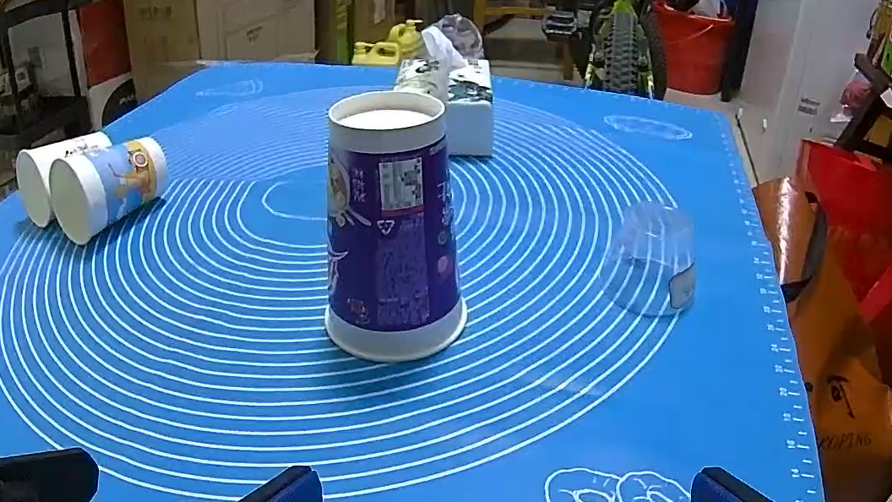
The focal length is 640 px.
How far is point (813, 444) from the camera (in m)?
0.296
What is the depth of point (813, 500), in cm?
26.8
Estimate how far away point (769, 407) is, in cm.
31.6
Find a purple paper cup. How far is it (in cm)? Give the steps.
Pixel: (398, 305)
Endpoints: (396, 91), (396, 361)
Apparent size = 361 - 91 = 270 px
Real size ≈ 13.5 cm
Depth = focal length · real size / apparent size = 640 · 13.5 / 270 = 32.0 cm
